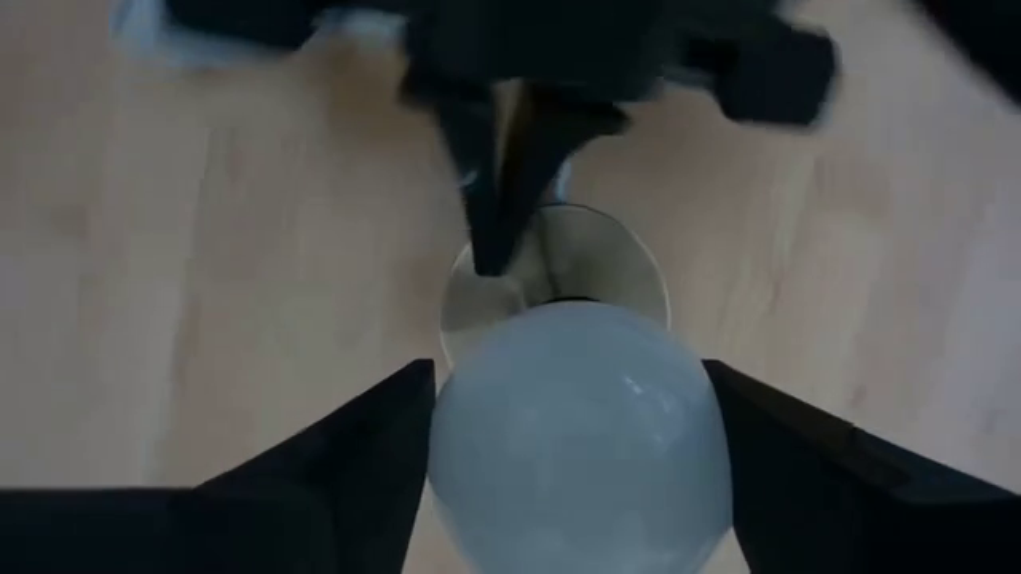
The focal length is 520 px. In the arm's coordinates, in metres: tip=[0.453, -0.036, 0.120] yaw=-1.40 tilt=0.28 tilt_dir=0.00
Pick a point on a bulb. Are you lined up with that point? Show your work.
Bulb: pixel (575, 405)
Going straight down, the gripper lands at: (562, 378)
Offset right in the image ≈ -0.001 m
Offset up in the image ≈ 0.001 m
Image right, in the arm's axes = (cos(yaw), sin(yaw)) = (cos(-1.40), sin(-1.40)) = (0.170, -0.985)
Image up, in the arm's axes = (-sin(yaw), cos(yaw)) = (0.985, 0.170)
Move = offset right × image right + offset up × image up = -0.001 × (0.170, -0.985) + 0.001 × (0.985, 0.170) = (0.001, 0.001) m
Target = tip + move = (0.453, -0.036) + (0.001, 0.001) = (0.454, -0.035) m
Length of the move = √(0.001² + 0.001²) = 0.001 m
Lined up (within 0.02 m)? 0.001 < 0.02, so yes
